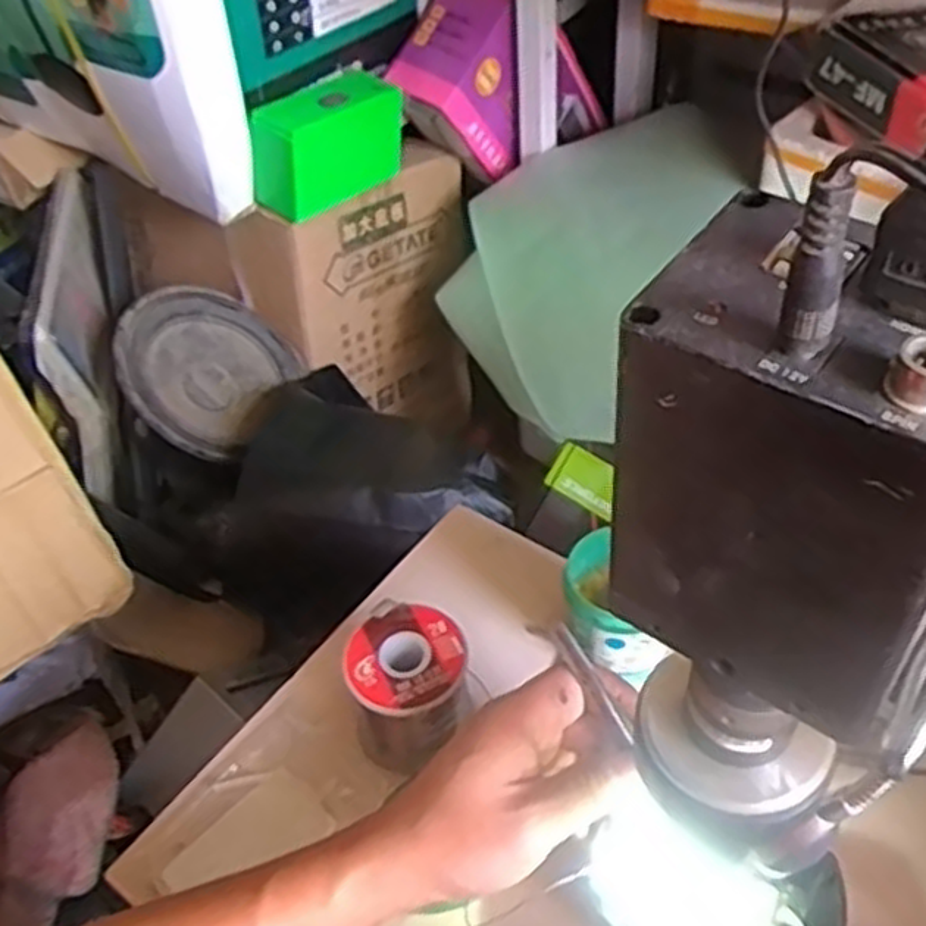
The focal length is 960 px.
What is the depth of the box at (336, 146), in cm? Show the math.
Opposite edges: (251, 146), (402, 146)
Real span ≈ 15.5 cm
Span in the image = 402 − 251 = 151 px
Distance = focal length × real span / span in the image = 960 × 15.5 / 151 = 98.5 cm
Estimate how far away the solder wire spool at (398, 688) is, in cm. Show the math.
Opposite edges: (405, 602), (405, 775)
Real span ≈ 9.1 cm
Span in the image = 775 − 602 = 173 px
Distance = focal length × real span / span in the image = 960 × 9.1 / 173 = 50.5 cm
